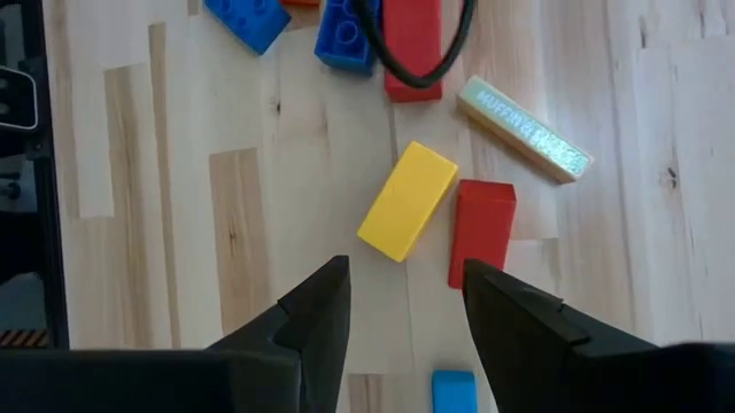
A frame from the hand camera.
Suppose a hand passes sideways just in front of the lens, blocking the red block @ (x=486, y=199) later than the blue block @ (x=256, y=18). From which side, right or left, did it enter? left
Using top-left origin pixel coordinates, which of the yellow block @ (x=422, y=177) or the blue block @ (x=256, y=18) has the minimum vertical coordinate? the blue block
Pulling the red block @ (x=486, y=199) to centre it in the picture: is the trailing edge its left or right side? right
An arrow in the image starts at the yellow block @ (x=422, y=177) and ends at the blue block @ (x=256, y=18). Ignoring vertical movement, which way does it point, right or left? left
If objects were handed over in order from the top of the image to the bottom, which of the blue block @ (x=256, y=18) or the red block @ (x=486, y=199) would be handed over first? the blue block
